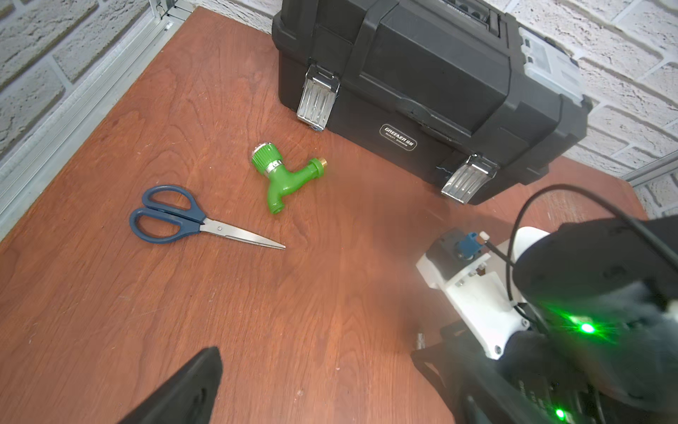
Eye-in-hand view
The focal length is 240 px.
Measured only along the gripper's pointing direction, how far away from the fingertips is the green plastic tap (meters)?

0.238 metres

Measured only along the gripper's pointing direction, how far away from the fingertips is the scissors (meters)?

0.183 metres

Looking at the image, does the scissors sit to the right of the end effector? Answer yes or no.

no

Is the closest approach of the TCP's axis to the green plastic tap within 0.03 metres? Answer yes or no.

no

